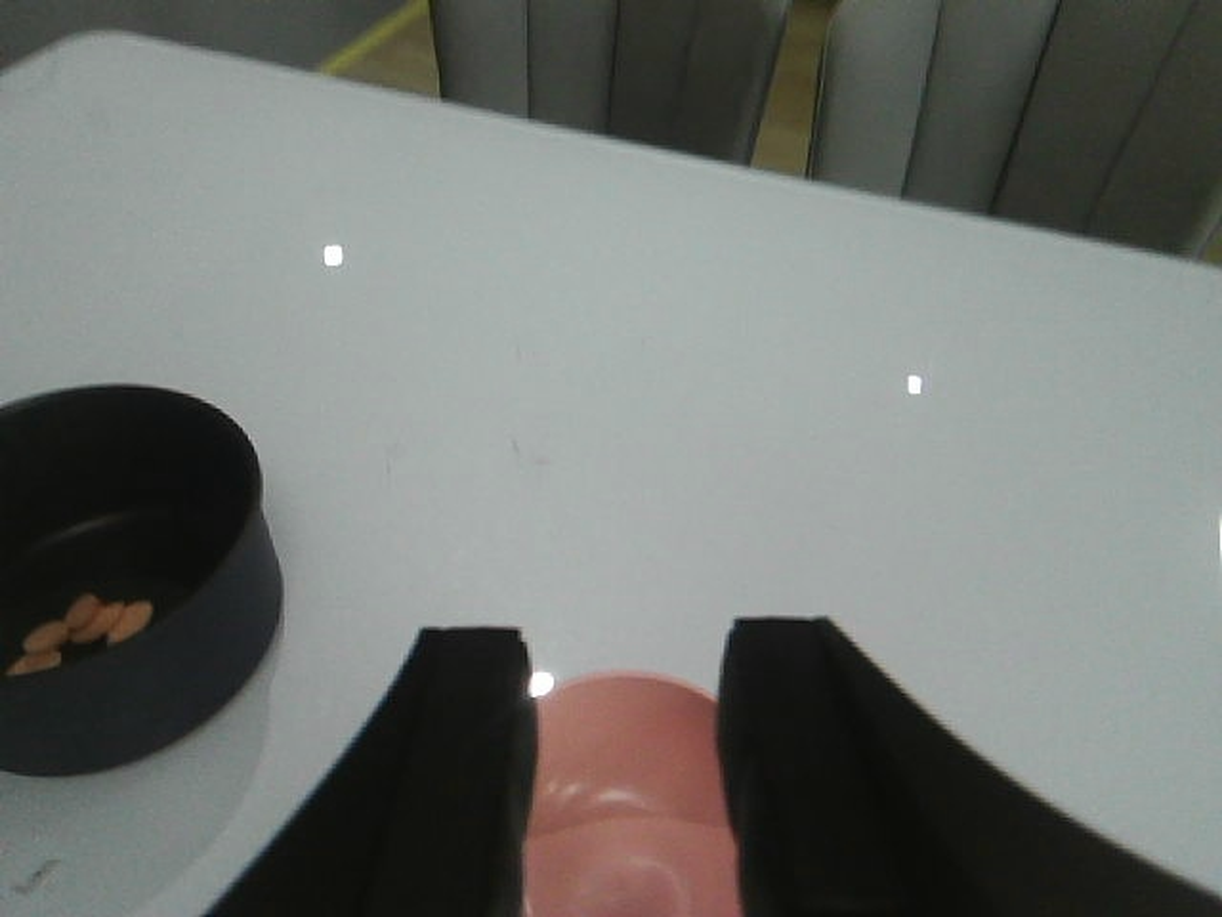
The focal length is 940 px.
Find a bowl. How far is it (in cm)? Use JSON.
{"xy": [128, 482], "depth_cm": 50.5}
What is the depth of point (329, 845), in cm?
7.4
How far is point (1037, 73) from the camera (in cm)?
110.9
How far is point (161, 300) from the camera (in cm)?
67.2
